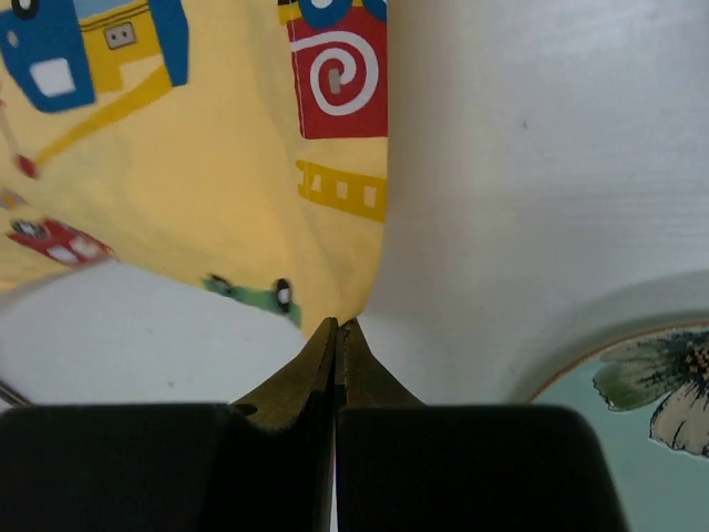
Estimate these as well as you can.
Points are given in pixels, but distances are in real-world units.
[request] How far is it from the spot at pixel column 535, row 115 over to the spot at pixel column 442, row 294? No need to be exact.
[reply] about 4 in
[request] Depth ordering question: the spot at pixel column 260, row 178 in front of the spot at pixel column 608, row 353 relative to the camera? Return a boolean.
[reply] false
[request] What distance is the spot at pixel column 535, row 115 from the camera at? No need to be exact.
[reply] about 7 in
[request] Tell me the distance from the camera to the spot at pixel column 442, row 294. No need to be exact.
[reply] about 9 in
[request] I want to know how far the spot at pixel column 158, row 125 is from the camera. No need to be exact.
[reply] about 10 in
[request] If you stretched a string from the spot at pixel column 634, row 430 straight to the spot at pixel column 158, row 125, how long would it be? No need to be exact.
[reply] about 11 in
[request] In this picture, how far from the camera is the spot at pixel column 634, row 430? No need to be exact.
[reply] about 8 in
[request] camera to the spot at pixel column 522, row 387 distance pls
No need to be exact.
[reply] about 9 in
